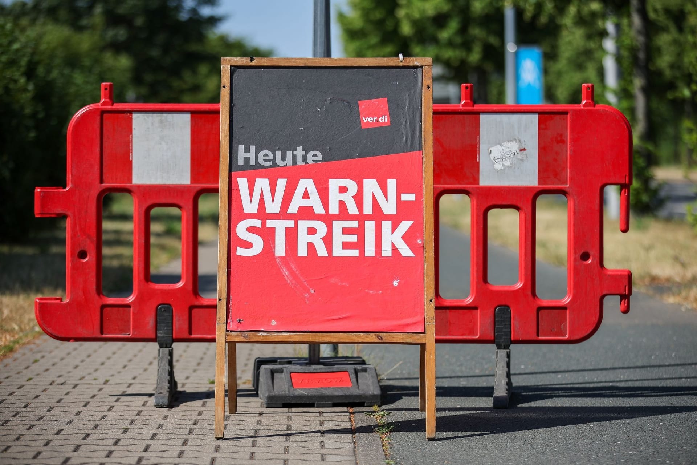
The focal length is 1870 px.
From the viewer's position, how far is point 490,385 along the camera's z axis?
42.4ft

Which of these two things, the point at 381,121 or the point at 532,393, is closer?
the point at 381,121

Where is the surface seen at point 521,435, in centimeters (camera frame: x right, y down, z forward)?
(95, 111, 1025)

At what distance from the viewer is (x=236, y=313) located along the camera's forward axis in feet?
32.7

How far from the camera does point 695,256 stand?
25969 mm

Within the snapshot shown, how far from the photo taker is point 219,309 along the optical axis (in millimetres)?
9836

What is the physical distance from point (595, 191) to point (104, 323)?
307 cm

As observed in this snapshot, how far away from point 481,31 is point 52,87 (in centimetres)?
4035

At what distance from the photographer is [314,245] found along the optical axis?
10086mm

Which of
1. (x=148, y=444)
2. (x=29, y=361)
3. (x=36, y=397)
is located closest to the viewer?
(x=148, y=444)

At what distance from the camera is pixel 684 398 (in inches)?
472

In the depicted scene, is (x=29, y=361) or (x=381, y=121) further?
(x=29, y=361)

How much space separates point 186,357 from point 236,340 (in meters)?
5.03

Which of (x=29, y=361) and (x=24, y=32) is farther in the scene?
(x=24, y=32)

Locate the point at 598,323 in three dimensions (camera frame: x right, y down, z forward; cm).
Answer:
(151, 55, 1130)

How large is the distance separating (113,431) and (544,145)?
3177mm

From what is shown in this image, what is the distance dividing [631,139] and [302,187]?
2.33m

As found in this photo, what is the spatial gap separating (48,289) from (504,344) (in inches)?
394

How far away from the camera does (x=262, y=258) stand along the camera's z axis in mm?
10039

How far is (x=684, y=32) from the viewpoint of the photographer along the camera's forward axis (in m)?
37.4

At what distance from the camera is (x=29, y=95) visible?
92.5 ft

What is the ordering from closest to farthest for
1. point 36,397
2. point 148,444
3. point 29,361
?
1. point 148,444
2. point 36,397
3. point 29,361

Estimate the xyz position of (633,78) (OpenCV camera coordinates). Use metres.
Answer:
(5.54, -2.99, 36.47)
